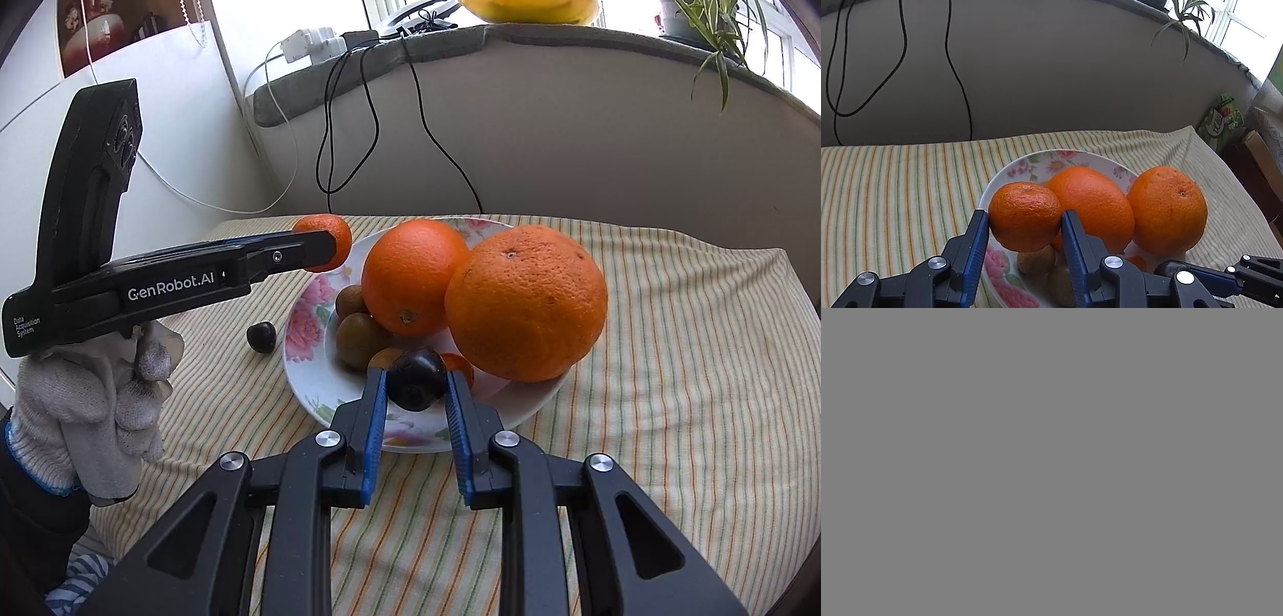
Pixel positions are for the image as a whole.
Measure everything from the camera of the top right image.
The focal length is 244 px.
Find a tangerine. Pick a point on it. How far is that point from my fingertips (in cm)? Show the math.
Where the fingertips would meet: at (1025, 217), depth ≈ 13.1 cm
Tangerine: at (1025, 215), depth ≈ 11.2 cm
Forward = object depth - fingertip depth = 11.2 - 13.1 = -1.9 cm
Right of the fingertips ≈ 0.0 cm
Down from the fingertips ≈ -0.6 cm
Total distance = √(forward² + right² + down²) = √((-1.9)² + 0.0² + (-0.6)²) = 2.0 cm
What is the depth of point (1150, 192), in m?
0.160
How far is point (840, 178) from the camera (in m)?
0.184
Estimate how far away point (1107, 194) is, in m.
0.151
